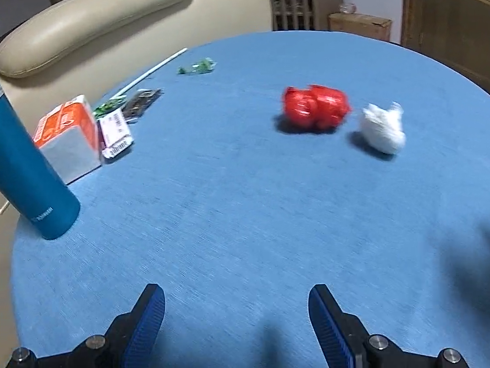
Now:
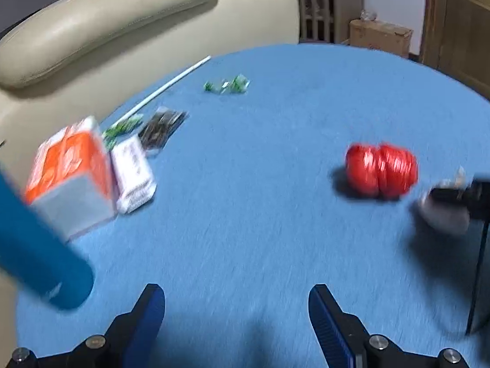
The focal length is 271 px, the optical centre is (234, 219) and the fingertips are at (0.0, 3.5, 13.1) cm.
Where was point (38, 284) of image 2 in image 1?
[32, 210]
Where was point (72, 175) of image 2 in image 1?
[67, 128]
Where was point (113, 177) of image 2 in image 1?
[100, 137]
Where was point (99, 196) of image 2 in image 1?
[88, 146]
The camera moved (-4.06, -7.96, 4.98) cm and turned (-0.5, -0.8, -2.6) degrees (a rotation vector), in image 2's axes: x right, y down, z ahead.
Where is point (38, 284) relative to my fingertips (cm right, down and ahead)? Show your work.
Match in image 1: (32, 210)
Lens distortion: too large to triangulate
Estimated depth ≈ 18.5 cm
Right of the camera ≈ -16.9 cm
Down from the camera ≈ 5.6 cm
Offset = (right, down, depth) − fingertips = (-16.9, 5.6, 18.5) − (0.0, 3.5, 13.1) = (-16.9, 2.1, 5.4) cm
Between the fingers? no
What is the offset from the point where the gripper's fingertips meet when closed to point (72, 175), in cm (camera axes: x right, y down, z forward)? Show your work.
Match in image 1: (67, 128)
Lens distortion: too large to triangulate
Estimated depth ≈ 22.4 cm
Right of the camera ≈ -15.5 cm
Down from the camera ≈ -4.2 cm
Offset = (right, down, depth) − fingertips = (-15.5, -4.2, 22.4) − (0.0, 3.5, 13.1) = (-15.5, -7.7, 9.3) cm
Between the fingers? no
